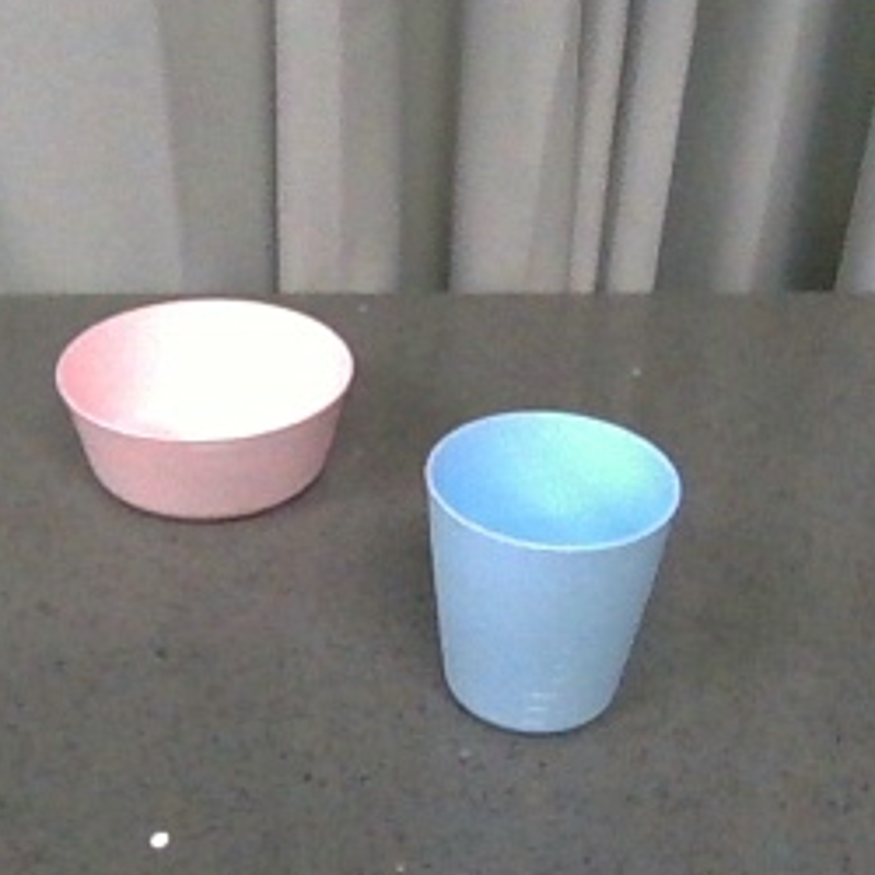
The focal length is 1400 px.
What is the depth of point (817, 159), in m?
0.735
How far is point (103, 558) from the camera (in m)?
0.548
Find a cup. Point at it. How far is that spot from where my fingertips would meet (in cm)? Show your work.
Where the fingertips would meet: pixel (401, 837), depth: about 10.0 cm
Cup: pixel (551, 505), depth: about 47.2 cm
Forward = object depth - fingertip depth = 47.2 - 10.0 = 37.2 cm
Right of the fingertips: about 8.0 cm
Down from the fingertips: about -2.9 cm
Distance = sqrt(forward^2 + right^2 + down^2) = sqrt(37.2^2 + 8.0^2 + (-2.9)^2) = 38.2 cm
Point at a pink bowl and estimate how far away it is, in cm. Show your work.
Position in the image: (201, 400)
Edge pixels: (68, 407), (337, 407)
Span in pixels = 337 - 68 = 269 px
Physical span: about 11.5 cm
Depth = focal length * physical span / span in pixels = 1400 * 11.5 / 269 = 59.9 cm
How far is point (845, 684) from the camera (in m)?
0.481
